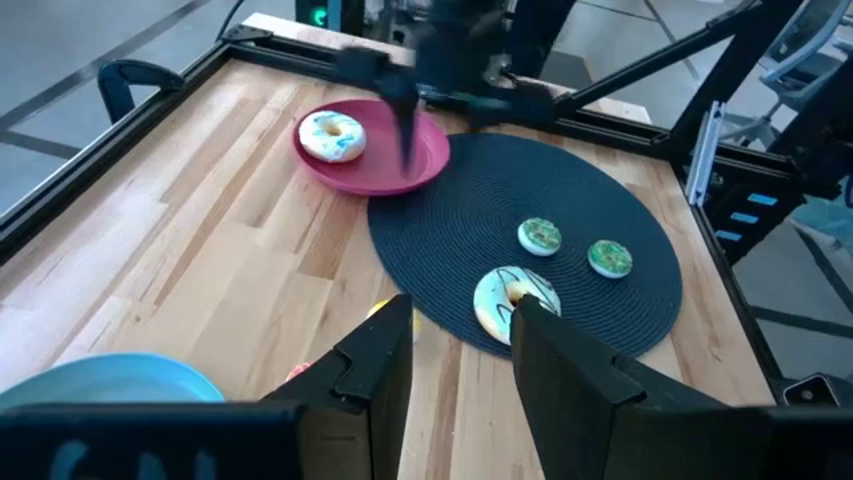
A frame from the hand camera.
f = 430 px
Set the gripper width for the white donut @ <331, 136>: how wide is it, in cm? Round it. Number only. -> 8
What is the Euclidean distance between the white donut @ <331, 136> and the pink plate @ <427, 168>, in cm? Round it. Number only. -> 13
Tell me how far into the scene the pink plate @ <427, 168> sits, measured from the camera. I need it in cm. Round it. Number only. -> 56
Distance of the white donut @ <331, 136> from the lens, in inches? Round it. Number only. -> 21
